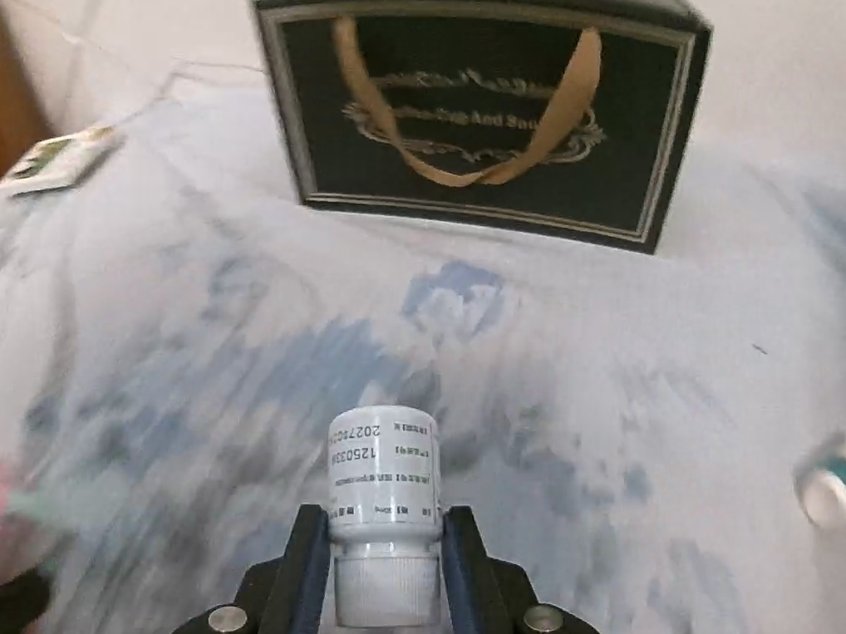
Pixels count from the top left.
When the white bottle is moved over to the black gift bag at (x=479, y=111), does it end up farther from the camera or closer to it? -> farther
Estimate the width of the white bottle: is it above 2 inches? Reply YES or NO. -> NO
Considering only the image's vertical axis, to reach the white bottle, which way does the black gift bag at (x=479, y=111) need to move? -> down
